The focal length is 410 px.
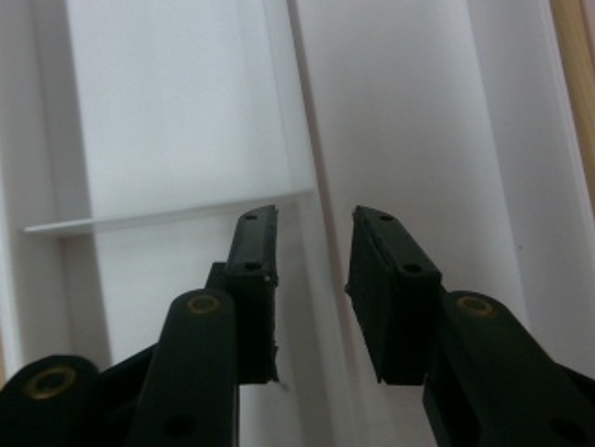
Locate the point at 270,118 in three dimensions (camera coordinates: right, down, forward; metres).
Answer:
(-0.009, -0.035, 0.136)

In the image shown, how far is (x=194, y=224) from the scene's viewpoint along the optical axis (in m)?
0.128

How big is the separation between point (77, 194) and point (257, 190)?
0.057 m

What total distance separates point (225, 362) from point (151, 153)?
0.091m

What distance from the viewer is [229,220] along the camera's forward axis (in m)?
0.130

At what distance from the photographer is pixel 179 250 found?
127mm

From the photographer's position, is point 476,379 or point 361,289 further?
point 361,289

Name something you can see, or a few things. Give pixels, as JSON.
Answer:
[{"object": "long white partition wall", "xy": [300, 120]}]

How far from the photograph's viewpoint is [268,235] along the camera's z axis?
89mm

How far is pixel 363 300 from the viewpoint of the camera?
0.301ft

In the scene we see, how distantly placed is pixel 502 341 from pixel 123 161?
0.114m

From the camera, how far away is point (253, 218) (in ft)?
0.317

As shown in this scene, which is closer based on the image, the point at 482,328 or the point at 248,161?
the point at 482,328

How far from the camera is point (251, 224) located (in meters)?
0.093

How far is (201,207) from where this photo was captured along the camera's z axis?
12.5 cm

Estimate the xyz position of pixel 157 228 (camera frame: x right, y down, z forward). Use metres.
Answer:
(-0.045, 0.001, 0.126)

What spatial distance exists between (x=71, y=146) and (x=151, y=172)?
2.7 centimetres
